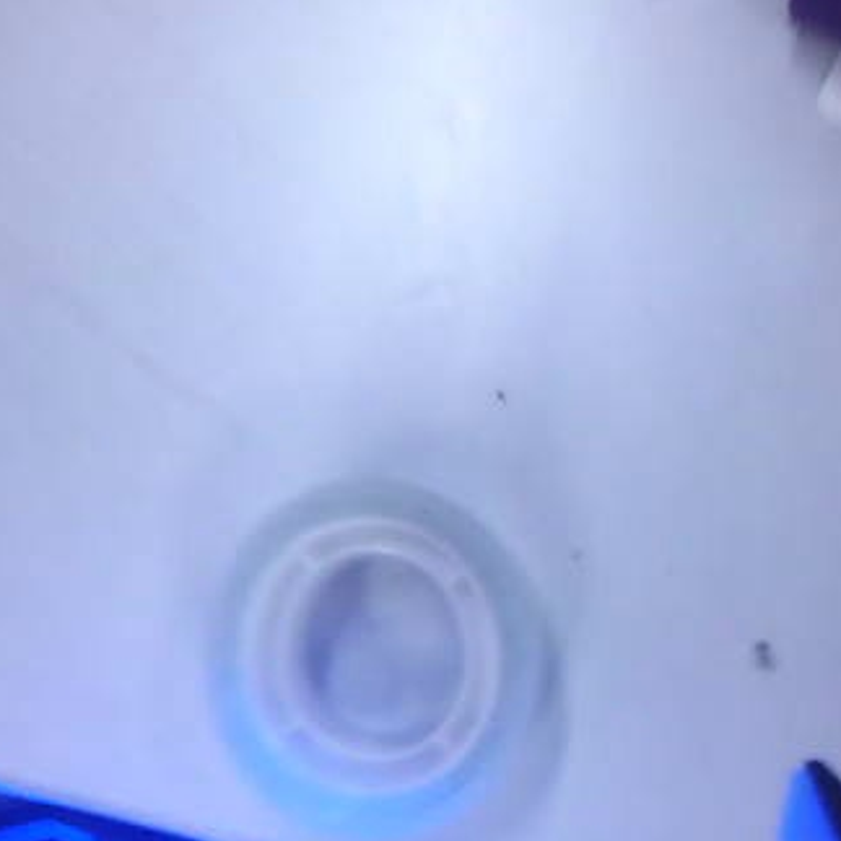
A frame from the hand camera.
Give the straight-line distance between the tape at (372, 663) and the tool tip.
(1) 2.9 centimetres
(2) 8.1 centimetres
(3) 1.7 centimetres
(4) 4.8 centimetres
2
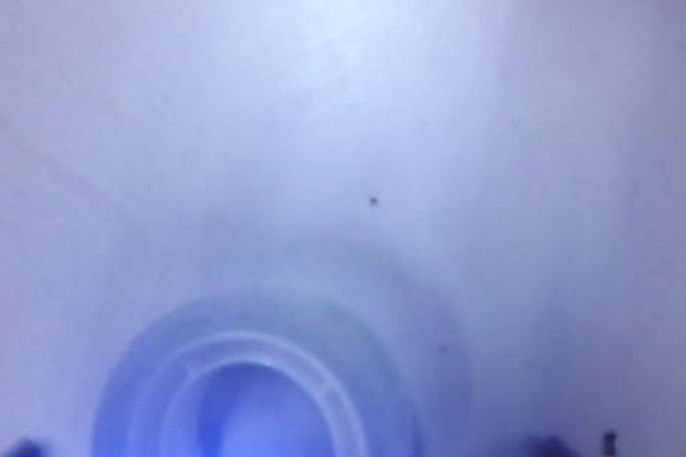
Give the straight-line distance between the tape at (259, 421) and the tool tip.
1.9 centimetres
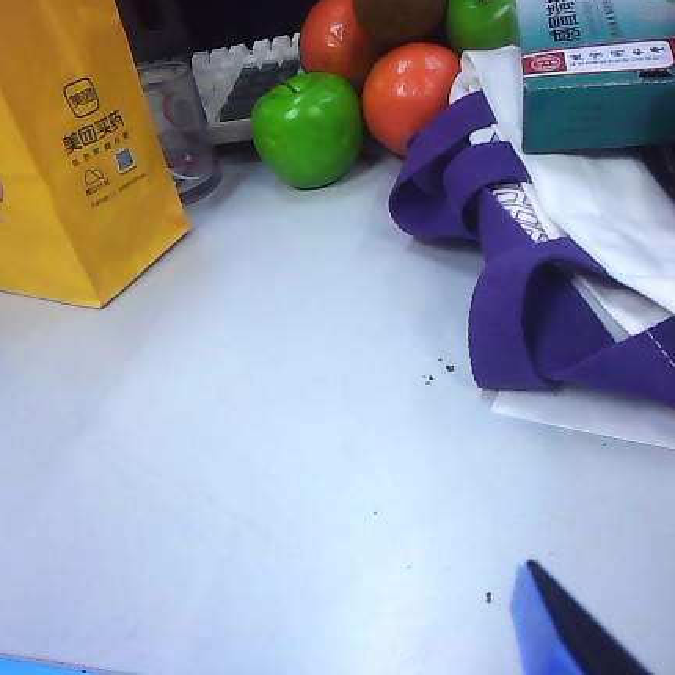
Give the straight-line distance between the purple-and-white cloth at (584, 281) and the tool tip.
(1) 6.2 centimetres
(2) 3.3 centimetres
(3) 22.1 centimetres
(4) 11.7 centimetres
3
